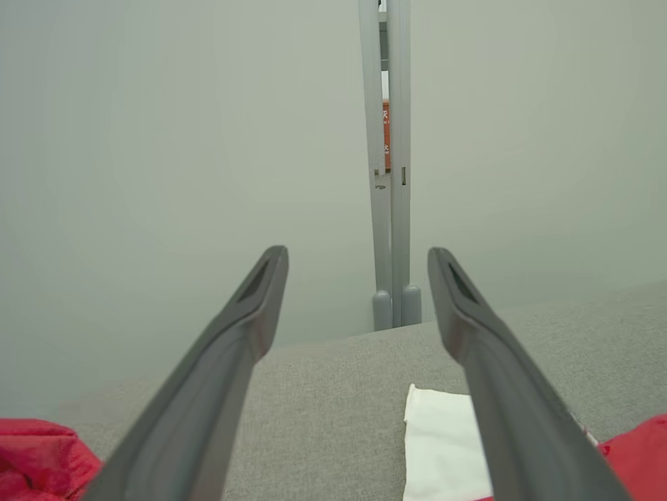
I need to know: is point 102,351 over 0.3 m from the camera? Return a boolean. true
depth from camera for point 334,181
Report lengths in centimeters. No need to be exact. Somewhere near 62 cm.
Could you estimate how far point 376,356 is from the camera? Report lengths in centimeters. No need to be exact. 38 cm from the camera.
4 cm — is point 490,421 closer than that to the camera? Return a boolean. false
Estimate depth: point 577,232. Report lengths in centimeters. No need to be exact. It's roughly 74 cm from the lens.
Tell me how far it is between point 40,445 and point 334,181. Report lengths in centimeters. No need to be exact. ~51 cm
